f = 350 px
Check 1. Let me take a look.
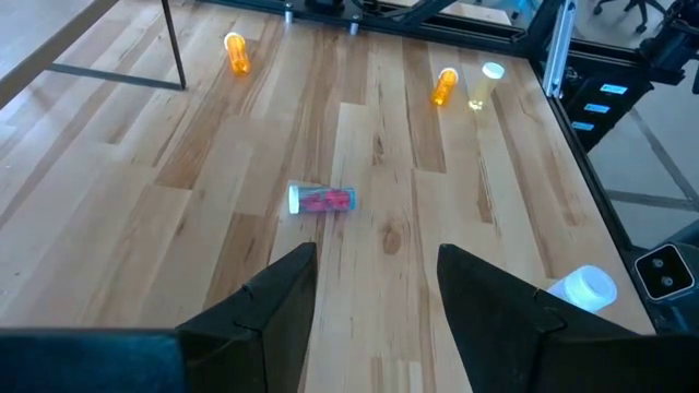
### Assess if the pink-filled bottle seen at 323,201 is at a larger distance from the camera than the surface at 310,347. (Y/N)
Y

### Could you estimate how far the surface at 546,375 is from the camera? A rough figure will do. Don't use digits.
Fifty-nine millimetres

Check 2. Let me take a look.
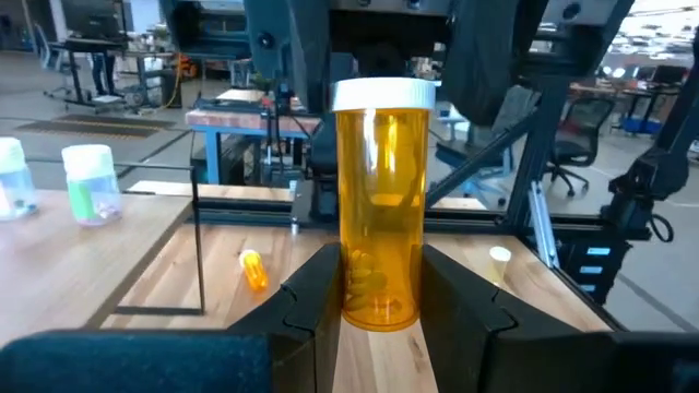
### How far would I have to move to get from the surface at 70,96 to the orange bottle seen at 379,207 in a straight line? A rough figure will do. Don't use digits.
Six thousand three hundred nine millimetres

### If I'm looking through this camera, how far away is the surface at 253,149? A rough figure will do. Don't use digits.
Two thousand five hundred thirty-three millimetres

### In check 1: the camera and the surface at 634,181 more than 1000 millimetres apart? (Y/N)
Y

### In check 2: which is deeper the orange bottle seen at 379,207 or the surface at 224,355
The orange bottle seen at 379,207

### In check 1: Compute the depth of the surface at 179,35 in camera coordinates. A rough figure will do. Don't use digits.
Five hundred five millimetres

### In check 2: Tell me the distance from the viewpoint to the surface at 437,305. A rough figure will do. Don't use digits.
Eighty-three millimetres

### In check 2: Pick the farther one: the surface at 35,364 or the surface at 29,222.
The surface at 29,222

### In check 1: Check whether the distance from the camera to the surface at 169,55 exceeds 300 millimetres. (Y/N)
Y

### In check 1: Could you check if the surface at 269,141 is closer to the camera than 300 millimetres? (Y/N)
N

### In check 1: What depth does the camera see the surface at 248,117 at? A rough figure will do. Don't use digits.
Four hundred twenty-two millimetres

